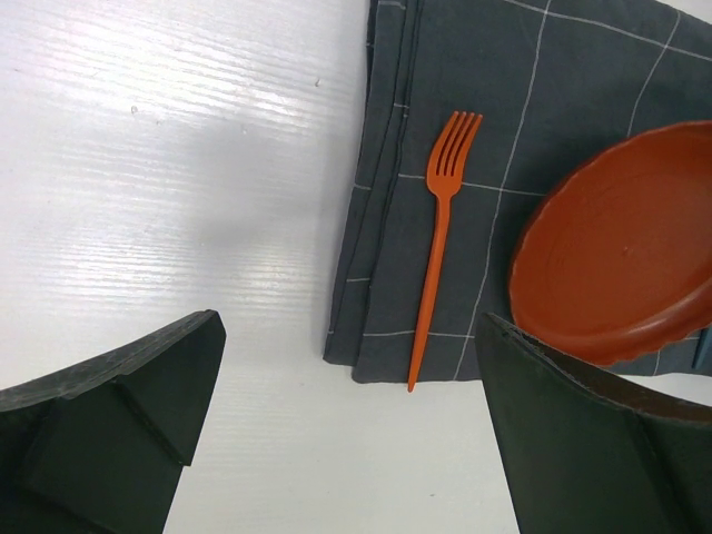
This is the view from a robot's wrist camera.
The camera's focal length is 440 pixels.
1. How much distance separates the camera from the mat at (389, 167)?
about 23.3 cm
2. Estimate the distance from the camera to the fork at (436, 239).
about 25.3 cm
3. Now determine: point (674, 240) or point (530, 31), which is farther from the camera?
point (674, 240)
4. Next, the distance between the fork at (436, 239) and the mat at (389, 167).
about 5.1 cm
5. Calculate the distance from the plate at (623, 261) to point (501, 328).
about 22.1 cm
